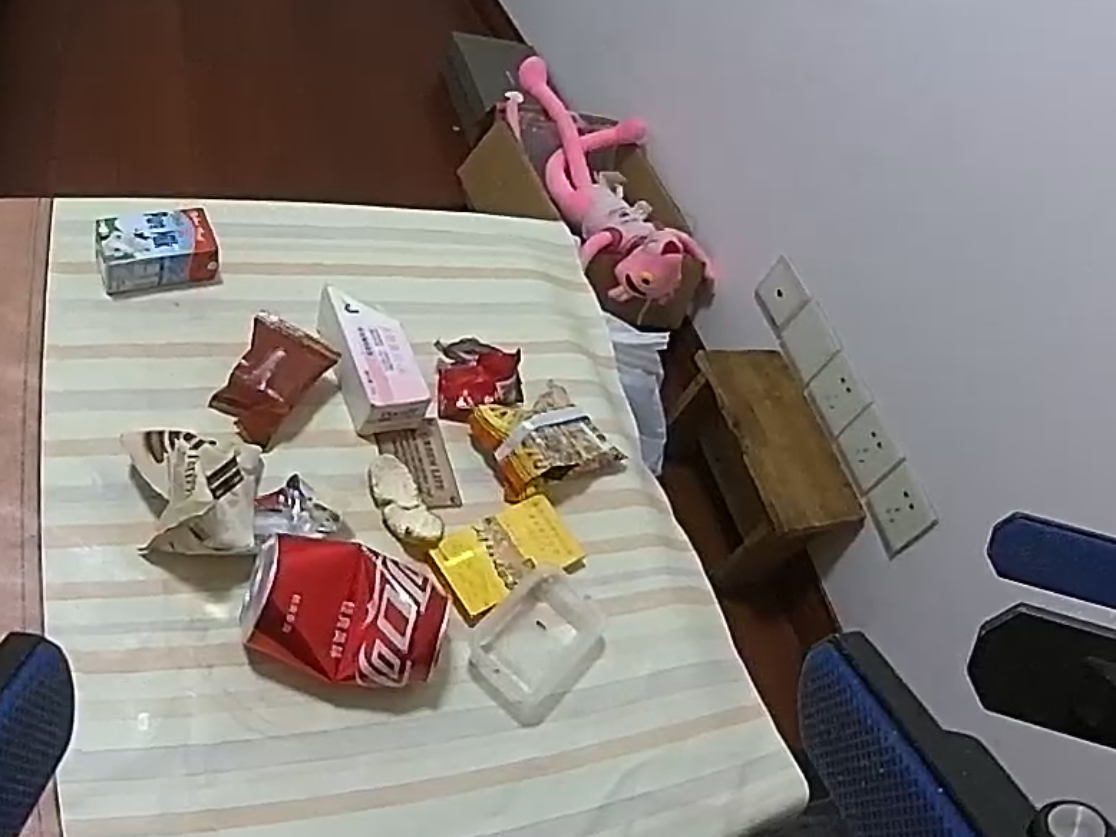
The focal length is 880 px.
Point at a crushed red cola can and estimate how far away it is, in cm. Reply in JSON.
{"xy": [349, 611], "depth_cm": 48.2}
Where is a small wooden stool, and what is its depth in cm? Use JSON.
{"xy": [779, 465], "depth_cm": 107.2}
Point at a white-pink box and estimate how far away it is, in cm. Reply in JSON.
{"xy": [377, 360], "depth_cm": 61.9}
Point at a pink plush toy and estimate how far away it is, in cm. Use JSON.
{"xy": [614, 214], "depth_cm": 128.8}
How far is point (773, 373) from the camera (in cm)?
118.2
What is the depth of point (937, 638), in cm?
96.8
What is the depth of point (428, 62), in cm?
190.6
